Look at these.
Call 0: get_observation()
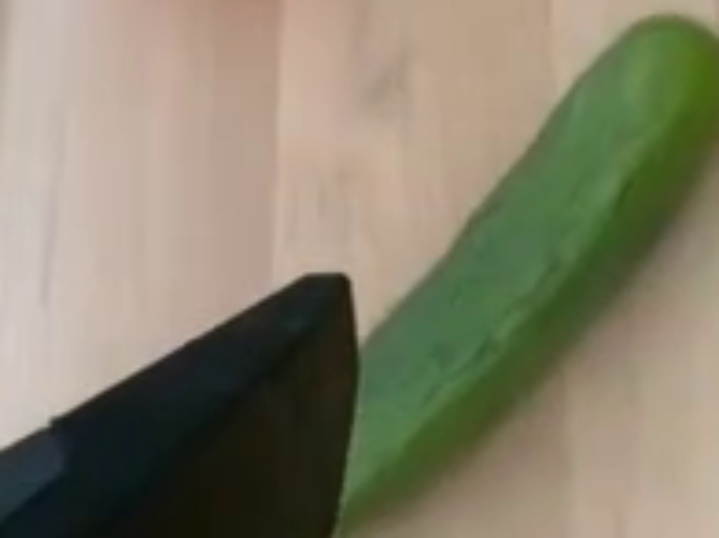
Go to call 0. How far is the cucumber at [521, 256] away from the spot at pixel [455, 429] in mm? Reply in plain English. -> It's about 43 millimetres.
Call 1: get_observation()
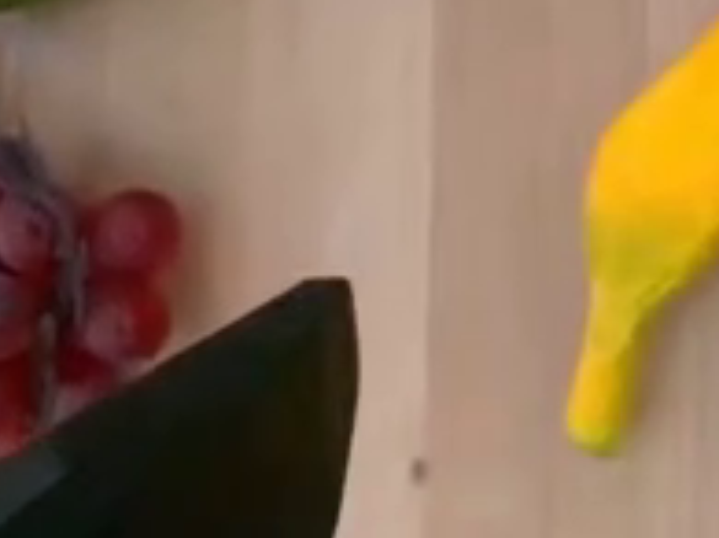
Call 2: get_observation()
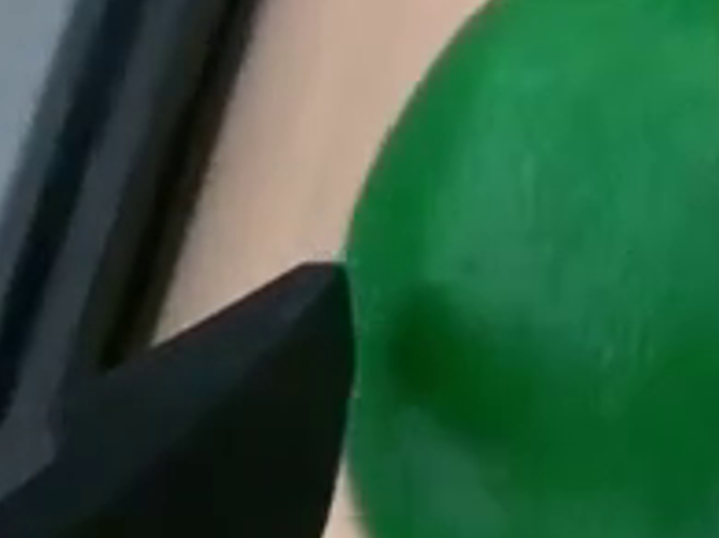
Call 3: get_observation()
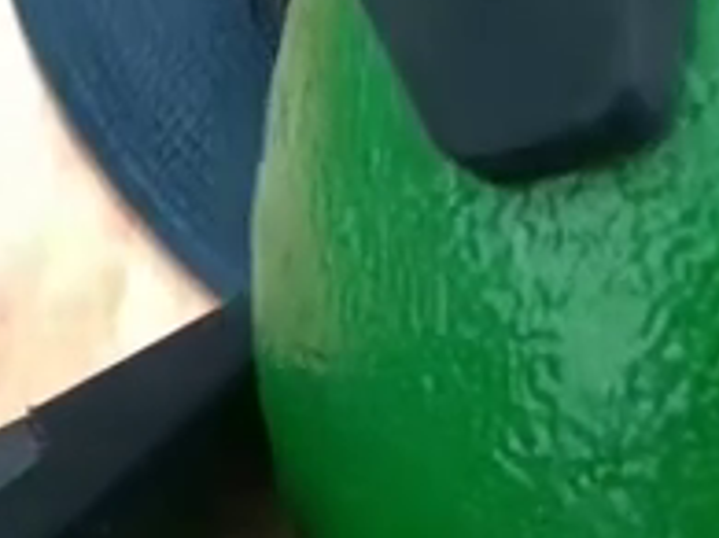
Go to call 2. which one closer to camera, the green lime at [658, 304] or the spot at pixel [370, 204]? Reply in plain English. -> The green lime at [658, 304] is nearer the lens.
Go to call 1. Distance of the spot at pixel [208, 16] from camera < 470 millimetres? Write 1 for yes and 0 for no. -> 1
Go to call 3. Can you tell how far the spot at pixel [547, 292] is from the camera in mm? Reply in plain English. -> I'd estimate 66 millimetres.
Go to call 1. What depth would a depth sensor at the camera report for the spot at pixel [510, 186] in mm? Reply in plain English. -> I'd say 239 millimetres.
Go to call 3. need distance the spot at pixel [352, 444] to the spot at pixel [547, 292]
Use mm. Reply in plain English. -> Looks like 18 millimetres.
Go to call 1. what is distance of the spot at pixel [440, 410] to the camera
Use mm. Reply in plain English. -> About 248 millimetres from the camera.
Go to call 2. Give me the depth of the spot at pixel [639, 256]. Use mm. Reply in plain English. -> It's roughly 95 millimetres from the lens.
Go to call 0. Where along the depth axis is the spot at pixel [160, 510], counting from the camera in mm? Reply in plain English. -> Looks like 74 millimetres.
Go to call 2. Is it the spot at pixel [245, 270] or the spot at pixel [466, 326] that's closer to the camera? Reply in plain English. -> I'd say the spot at pixel [466, 326].
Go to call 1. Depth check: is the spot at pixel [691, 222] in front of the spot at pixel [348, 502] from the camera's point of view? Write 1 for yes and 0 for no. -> 1
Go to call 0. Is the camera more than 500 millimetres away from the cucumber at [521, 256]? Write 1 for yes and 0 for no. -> 0
